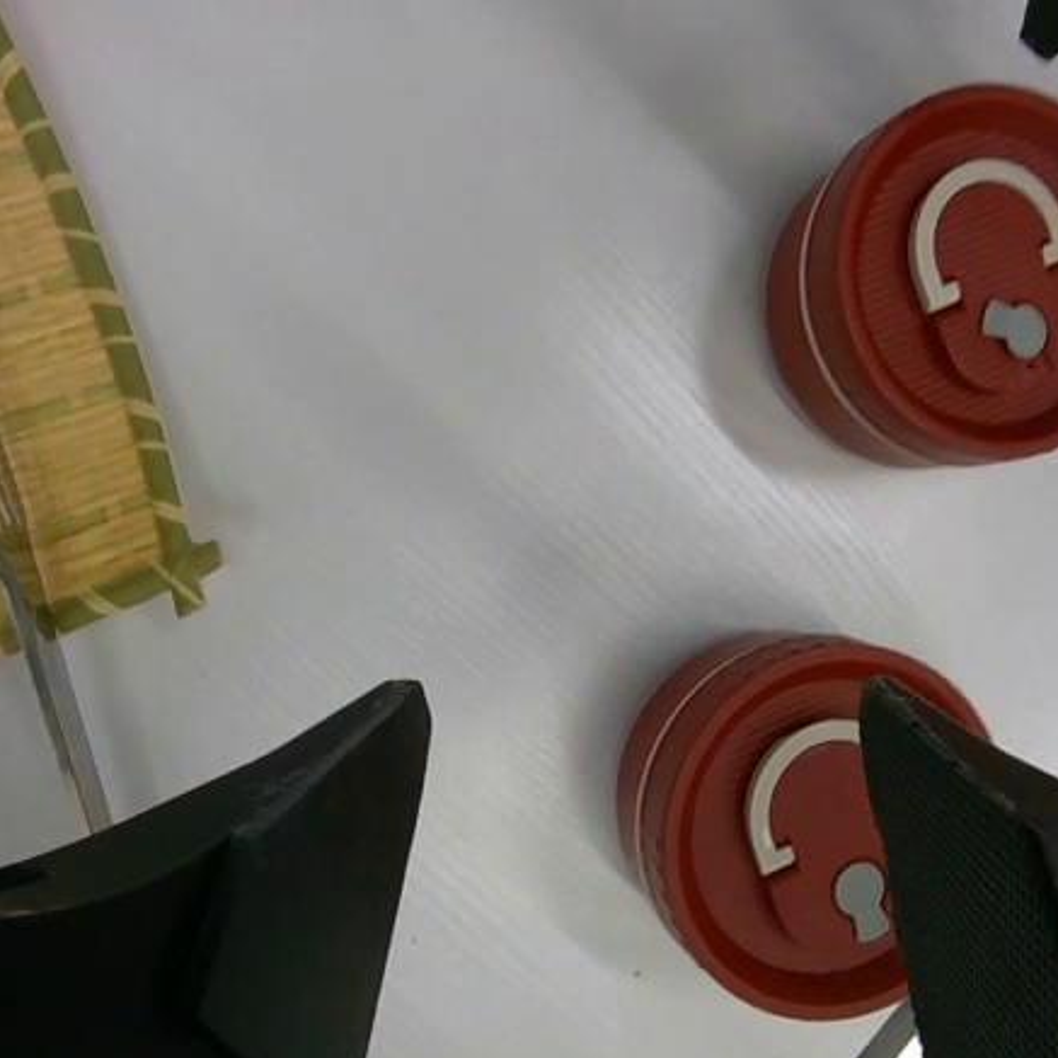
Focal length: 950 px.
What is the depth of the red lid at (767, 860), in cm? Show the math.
Physical span ≈ 10.7 cm
Opposite edges: (730, 988), (834, 638)
Apparent span = sqrt((834 - 730)^2 + (988 - 638)^2) = 365 px
Depth = focal length * physical span / apparent span = 950 * 10.7 / 365 = 27.8 cm
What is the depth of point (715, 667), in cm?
29.7
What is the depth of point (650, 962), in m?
0.336
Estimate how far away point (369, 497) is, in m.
0.305
